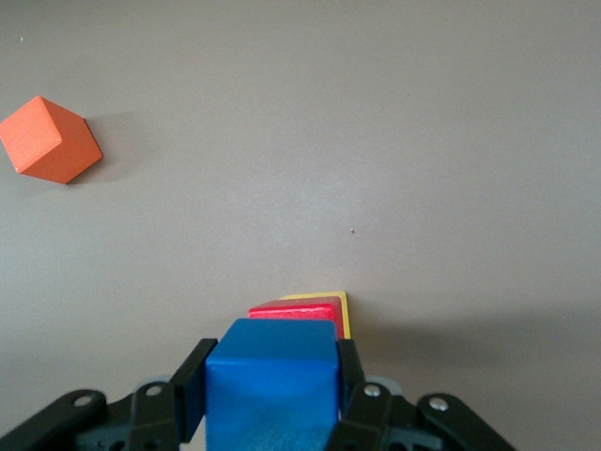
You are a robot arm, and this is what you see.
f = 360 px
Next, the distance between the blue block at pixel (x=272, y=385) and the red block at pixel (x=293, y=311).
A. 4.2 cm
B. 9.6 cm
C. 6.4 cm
C. 6.4 cm

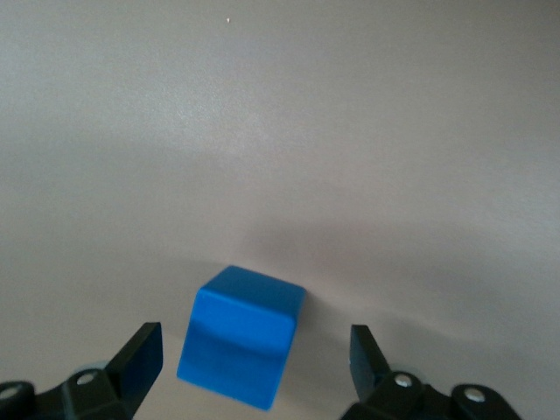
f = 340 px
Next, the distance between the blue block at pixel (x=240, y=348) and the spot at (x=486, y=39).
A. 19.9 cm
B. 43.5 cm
A. 19.9 cm

